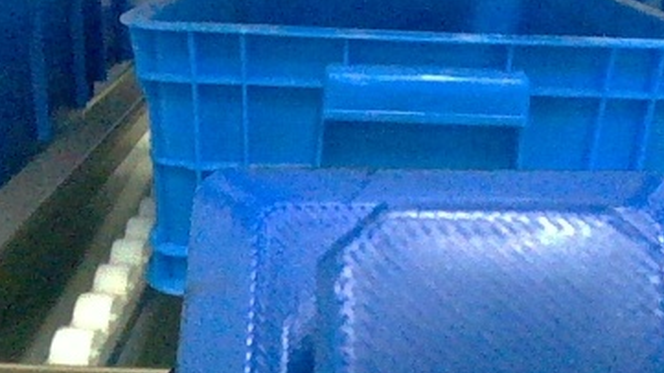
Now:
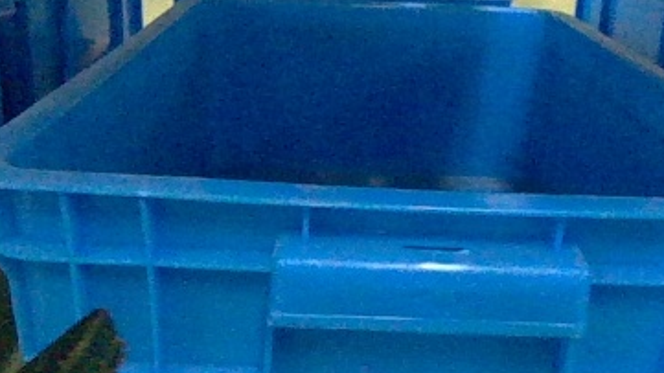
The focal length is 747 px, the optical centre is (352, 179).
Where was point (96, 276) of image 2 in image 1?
[207, 96]
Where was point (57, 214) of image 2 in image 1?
[185, 50]
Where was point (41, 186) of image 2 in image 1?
[177, 27]
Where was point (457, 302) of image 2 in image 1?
[443, 101]
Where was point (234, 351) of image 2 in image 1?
[297, 148]
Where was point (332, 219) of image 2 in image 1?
[362, 54]
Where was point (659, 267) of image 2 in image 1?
[577, 84]
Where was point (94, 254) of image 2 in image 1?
[208, 77]
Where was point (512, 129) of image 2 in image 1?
hidden
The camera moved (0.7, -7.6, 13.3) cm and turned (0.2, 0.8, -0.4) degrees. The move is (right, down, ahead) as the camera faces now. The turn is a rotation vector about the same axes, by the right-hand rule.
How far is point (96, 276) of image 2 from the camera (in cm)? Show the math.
Same point in image 1: (207, 96)
Lens distortion: small
Without the rotation = (207, 96) rotated by (-0.2, -0.8, 0.4) degrees = (197, 97)
Disparity in y = 97 - 276 = -179 px
Pixels from centre = 97 - 179 = -82 px
Depth = (focal length · move down - pixels from centre · move ahead) / disparity = (747 · (-7.6) - (-82) · 13.3) / (-179) = (-5677.2 - (-1090.6)) / (-179) = -4586.6 / (-179) = 25.6 cm
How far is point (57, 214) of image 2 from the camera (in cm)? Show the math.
Same point in image 1: (185, 50)
Lens distortion: small
Without the rotation = (185, 50) rotated by (-0.2, -0.8, 0.4) degrees = (175, 51)
Disparity in y = 51 - 214 = -163 px
Pixels from centre = 51 - 179 = -128 px
Depth = (focal length · move down - pixels from centre · move ahead) / disparity = (747 · (-7.6) - (-128) · 13.3) / (-163) = (-5677.2 - (-1702.4)) / (-163) = -3974.8 / (-163) = 24.4 cm
